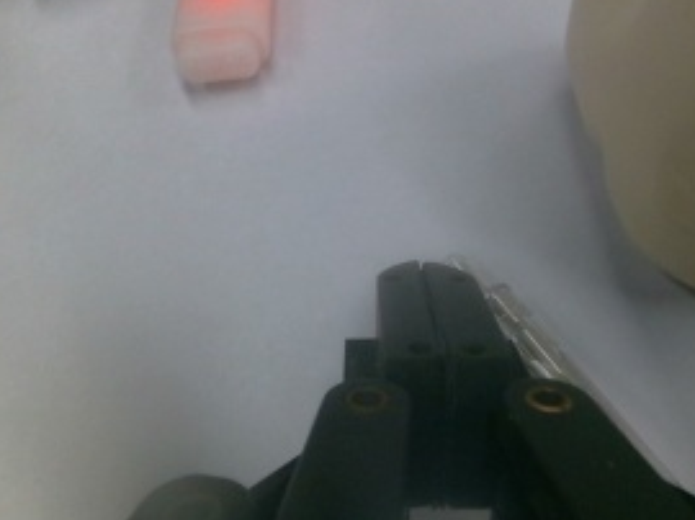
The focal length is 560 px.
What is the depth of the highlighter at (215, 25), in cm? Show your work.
True size: about 2.5 cm
Opposite edges: (176, 25), (271, 25)
Size in the image = 271 - 176 = 95 px
Depth = focal length * true size / size in the image = 560 * 2.5 / 95 = 14.7 cm
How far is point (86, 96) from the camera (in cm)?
15.5
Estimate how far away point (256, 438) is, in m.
0.11
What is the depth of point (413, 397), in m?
0.07
